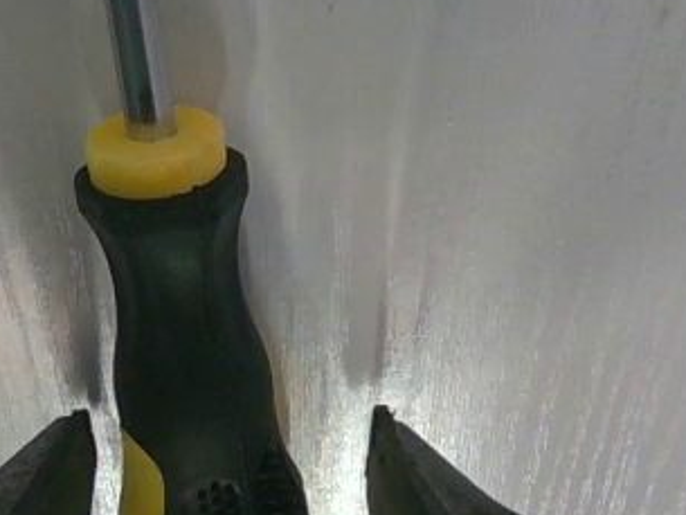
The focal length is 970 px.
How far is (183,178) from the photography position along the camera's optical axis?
0.377ft

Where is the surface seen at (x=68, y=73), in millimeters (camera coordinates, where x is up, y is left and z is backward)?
(23, 34, -119)

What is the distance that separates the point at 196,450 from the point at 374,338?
34mm

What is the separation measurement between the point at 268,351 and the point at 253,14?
53 mm

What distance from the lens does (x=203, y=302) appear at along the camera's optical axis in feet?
0.398

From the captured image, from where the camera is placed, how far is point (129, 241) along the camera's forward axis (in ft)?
0.377

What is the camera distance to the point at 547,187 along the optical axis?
0.137 meters

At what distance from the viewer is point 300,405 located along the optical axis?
0.511 ft

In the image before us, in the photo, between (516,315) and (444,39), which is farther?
(516,315)

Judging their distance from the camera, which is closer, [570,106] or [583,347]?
[570,106]

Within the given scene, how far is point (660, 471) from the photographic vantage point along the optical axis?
174 millimetres

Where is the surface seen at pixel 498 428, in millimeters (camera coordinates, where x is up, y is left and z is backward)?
(-29, -25, -164)

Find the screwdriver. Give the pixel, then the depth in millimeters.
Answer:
(185,347), 123 millimeters

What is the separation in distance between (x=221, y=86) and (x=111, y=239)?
24mm

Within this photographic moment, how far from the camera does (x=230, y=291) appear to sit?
0.409ft

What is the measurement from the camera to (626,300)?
0.495 feet

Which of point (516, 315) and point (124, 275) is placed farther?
point (516, 315)
